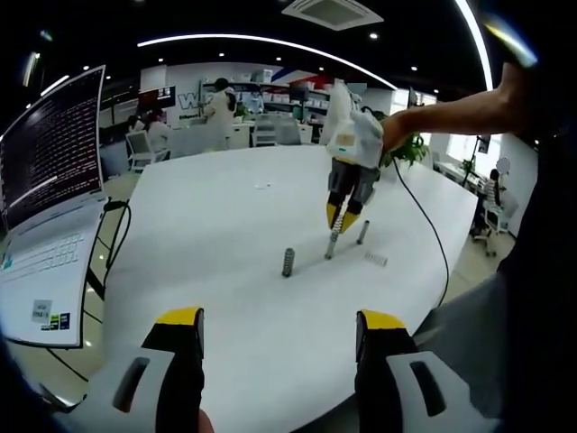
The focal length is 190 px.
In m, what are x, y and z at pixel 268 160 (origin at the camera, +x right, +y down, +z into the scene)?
(-0.078, -0.329, 0.927)

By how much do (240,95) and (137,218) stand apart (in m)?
5.58

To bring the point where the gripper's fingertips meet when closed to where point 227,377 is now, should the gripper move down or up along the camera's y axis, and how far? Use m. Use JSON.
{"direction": "down", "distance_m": 0.131}

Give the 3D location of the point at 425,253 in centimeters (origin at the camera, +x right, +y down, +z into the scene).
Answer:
(37.2, 7.4, 39.8)

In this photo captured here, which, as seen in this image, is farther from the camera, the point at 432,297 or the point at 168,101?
the point at 168,101

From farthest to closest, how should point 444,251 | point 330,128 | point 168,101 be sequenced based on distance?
1. point 168,101
2. point 330,128
3. point 444,251

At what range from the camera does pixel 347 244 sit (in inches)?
16.26

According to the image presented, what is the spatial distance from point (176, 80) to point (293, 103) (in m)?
3.62

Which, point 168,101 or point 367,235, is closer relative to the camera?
point 367,235

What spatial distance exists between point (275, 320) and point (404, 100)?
667.0 cm

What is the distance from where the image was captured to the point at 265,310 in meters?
0.27

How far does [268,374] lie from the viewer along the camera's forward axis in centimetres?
18.4

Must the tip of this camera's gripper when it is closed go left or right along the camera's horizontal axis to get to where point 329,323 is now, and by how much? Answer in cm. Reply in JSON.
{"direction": "right", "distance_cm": 6.5}

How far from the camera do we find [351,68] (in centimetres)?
415.7

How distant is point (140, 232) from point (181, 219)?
0.12 metres

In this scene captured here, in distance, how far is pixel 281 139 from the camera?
253.3 cm

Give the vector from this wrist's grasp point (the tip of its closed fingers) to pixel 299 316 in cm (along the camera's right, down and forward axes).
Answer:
(2.1, 7.8, 14.7)

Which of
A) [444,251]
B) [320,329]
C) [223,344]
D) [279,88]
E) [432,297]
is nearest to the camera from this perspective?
[223,344]

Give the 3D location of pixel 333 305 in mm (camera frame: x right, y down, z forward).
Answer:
(80, 129, 281)

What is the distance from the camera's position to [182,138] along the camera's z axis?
3.461 feet

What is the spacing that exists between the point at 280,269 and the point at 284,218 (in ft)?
0.56

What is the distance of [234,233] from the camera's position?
1.367 ft

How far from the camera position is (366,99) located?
16.601ft

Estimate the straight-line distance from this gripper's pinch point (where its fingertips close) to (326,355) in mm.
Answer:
160

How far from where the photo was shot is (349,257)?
0.38 m

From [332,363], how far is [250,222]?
0.35 metres

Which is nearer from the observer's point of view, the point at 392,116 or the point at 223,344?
the point at 223,344
